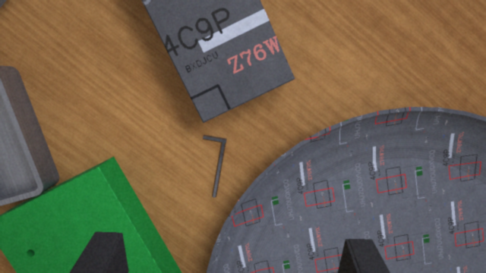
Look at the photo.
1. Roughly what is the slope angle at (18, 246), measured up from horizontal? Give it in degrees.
0°
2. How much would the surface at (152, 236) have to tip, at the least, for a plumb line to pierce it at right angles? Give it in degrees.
90°
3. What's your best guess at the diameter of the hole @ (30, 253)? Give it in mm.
5 millimeters
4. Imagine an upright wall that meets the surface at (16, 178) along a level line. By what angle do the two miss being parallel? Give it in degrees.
90°
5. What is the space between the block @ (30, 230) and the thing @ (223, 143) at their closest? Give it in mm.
46 millimeters
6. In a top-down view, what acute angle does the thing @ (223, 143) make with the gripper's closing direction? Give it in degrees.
82°
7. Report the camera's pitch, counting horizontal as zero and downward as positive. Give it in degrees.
80°
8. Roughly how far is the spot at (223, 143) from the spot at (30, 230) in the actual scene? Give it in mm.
130 millimeters
